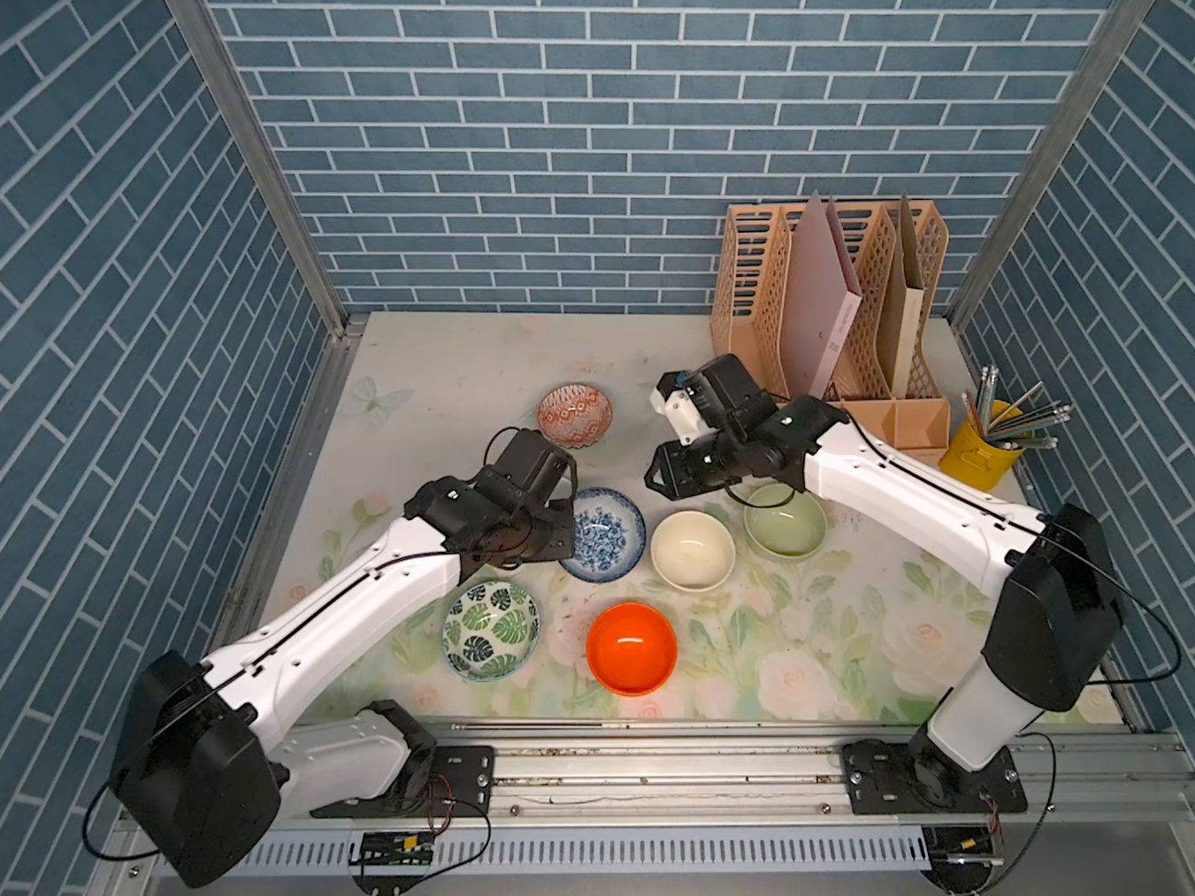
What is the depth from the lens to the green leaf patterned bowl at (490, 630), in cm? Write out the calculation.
Real span ~ 12.7 cm
Edges: (440, 630), (540, 630)
Span in pixels = 540 - 440 = 100 px
Focal length ~ 650 px
Distance from the camera = focal length * real span / span in pixels = 650 * 12.7 / 100 = 82.5 cm
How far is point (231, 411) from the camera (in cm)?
93.9
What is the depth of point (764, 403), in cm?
66.0
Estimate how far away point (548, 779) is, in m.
0.768
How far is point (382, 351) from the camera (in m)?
1.193
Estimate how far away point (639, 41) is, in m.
0.873
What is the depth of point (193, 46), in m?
0.848
